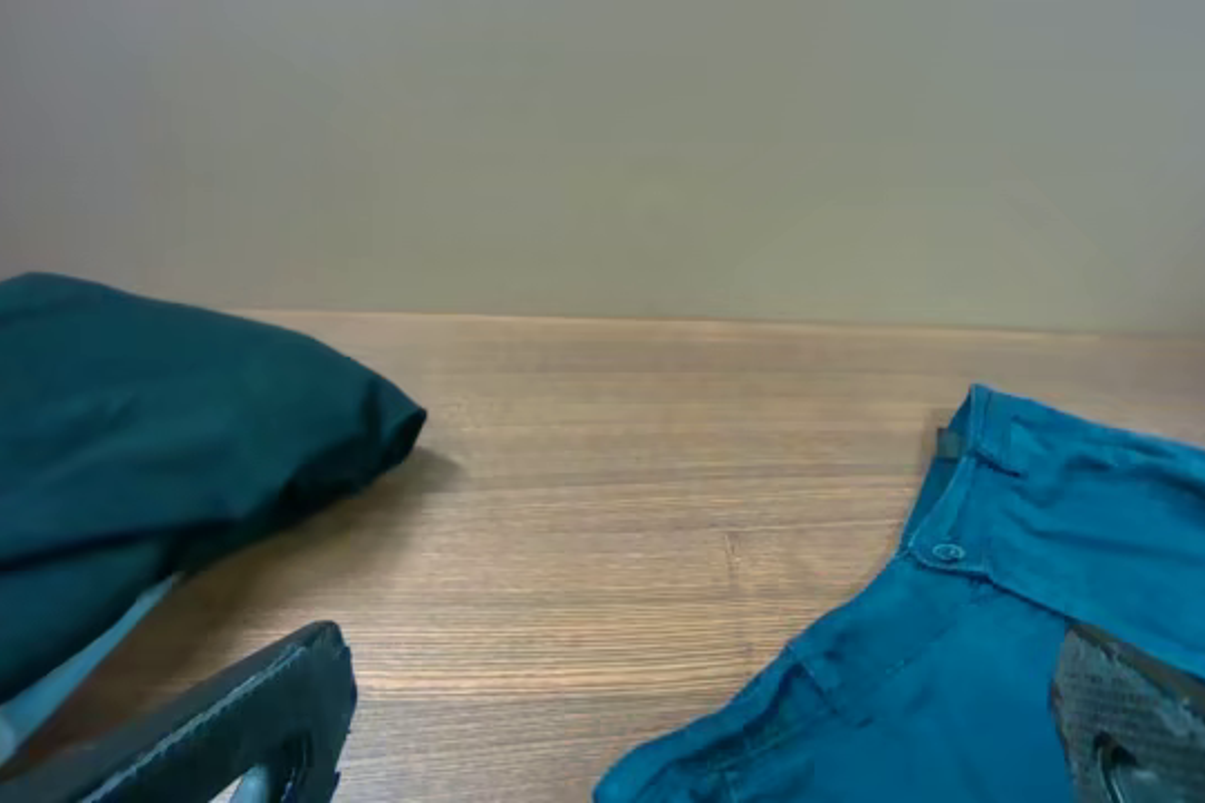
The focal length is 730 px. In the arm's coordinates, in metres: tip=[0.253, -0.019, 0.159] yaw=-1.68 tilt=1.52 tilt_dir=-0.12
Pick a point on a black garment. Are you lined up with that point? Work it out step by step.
Black garment: at (150, 449)
Where the gripper would land if lowered straight down: below the picture
Error right in the picture ~ -0.223 m
Error up in the picture ~ 0.185 m
Picture right, in the arm's axes = (cos(yaw), sin(yaw)) = (cos(-1.68), sin(-1.68)) = (-0.109, -0.994)
Picture up, in the arm's axes = (-sin(yaw), cos(yaw)) = (0.994, -0.109)
Move = error right * picture right + error up * picture up = -0.223 * (-0.109, -0.994) + 0.185 * (0.994, -0.109) = (0.208, 0.201) m
New position = tip + move = (0.253, -0.019) + (0.208, 0.201) = (0.461, 0.182) m
Distance to move = sqrt(0.208**2 + 0.201**2) = 0.289 m
Lined up (within 0.02 m)? 0.289 >= 0.02, so no
